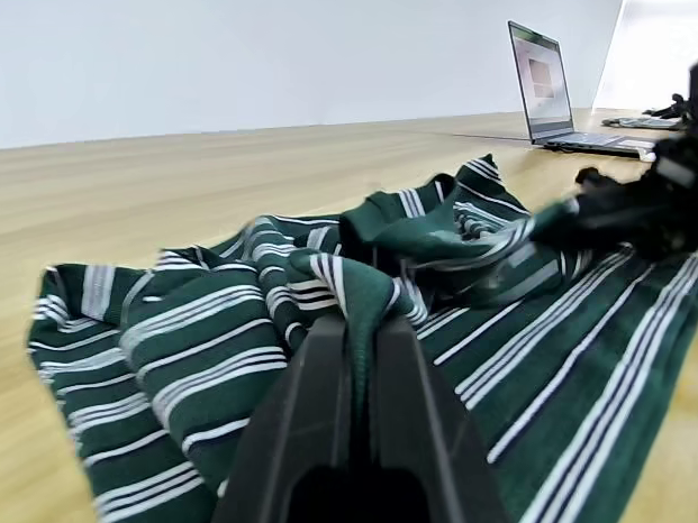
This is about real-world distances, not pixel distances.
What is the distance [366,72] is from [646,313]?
0.88 metres

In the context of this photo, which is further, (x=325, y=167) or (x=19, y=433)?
(x=325, y=167)

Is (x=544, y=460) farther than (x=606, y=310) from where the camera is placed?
No

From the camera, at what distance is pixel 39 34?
0.50m

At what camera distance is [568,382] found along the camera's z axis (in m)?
0.12

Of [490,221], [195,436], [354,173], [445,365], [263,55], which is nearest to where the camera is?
[195,436]

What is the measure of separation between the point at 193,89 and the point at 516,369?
0.74m

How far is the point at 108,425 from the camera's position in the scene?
0.11 metres

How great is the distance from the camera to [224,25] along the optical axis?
653mm

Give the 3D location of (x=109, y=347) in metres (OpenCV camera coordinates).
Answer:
(-0.098, 0.035, 0.138)

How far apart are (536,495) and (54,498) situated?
0.471 ft

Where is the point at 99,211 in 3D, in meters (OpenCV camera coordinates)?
(-0.228, -0.045, 0.316)

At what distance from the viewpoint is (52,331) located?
151mm

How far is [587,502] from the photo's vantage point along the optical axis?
3.51 inches

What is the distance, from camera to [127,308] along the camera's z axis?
142 mm

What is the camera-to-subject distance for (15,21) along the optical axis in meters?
0.48

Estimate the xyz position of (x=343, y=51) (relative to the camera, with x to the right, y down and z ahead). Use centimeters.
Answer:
(-1.3, -48.9, 82.5)

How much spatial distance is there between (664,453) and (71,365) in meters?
0.22

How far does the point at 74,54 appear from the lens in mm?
533

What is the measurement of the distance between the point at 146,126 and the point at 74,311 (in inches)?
24.04

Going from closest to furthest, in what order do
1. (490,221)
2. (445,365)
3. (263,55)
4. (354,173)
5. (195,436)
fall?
(195,436) → (445,365) → (490,221) → (354,173) → (263,55)

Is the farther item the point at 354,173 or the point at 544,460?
the point at 354,173
